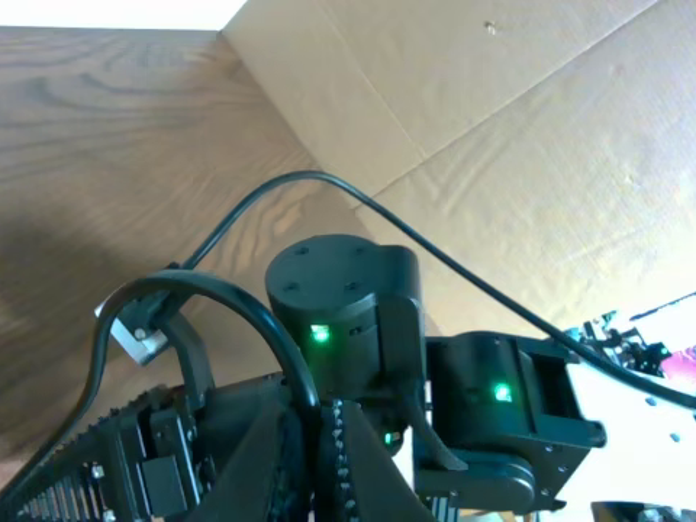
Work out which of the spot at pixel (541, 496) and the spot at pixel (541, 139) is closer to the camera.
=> The spot at pixel (541, 496)
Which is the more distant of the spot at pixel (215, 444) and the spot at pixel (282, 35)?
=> The spot at pixel (282, 35)
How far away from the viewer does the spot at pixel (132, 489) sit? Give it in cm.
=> 20.0 cm
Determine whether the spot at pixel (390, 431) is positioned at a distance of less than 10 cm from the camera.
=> Nope
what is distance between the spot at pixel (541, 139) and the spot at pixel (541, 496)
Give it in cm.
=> 67.6 cm
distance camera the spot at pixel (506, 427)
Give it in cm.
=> 21.8 cm
